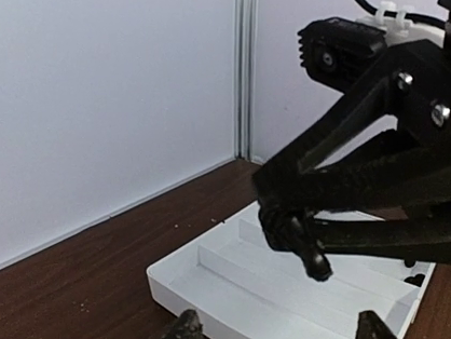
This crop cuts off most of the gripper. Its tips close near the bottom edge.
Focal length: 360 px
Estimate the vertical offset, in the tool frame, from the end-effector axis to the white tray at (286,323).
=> 23.6 centimetres down.
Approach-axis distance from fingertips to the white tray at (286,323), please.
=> 17.9 centimetres.
